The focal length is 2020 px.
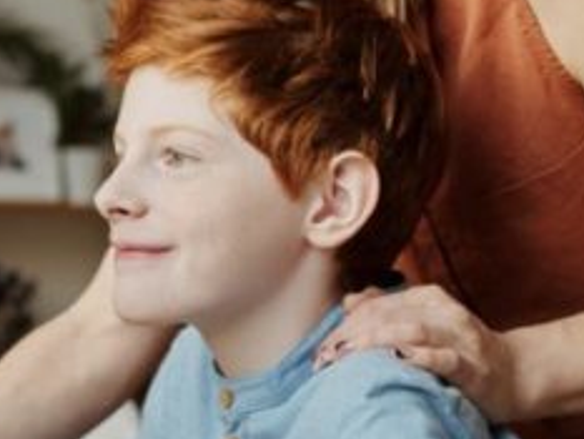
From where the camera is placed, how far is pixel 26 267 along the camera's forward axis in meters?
5.10

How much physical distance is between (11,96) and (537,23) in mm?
3708

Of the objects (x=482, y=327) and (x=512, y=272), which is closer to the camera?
(x=482, y=327)

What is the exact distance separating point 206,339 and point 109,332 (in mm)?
346

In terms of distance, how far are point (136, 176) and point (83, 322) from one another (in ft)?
1.35

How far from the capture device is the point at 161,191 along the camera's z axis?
109cm

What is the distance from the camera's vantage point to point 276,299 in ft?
3.66

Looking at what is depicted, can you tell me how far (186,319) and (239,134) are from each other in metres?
0.10

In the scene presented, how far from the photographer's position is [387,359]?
1.02m

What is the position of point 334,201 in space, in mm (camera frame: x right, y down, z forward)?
(23, -9, 1106)

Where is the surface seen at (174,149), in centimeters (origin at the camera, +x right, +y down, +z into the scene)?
(-6, -4, 110)

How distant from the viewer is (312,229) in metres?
1.10

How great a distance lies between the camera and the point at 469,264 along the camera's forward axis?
1.32 metres

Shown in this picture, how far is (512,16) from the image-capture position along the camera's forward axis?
1.23m

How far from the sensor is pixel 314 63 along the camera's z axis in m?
1.11

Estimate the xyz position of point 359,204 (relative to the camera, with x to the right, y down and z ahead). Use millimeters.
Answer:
(36, -8, 1107)

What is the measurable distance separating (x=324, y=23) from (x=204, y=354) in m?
0.22

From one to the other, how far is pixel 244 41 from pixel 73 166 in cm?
380

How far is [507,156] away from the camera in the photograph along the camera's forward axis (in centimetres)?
126
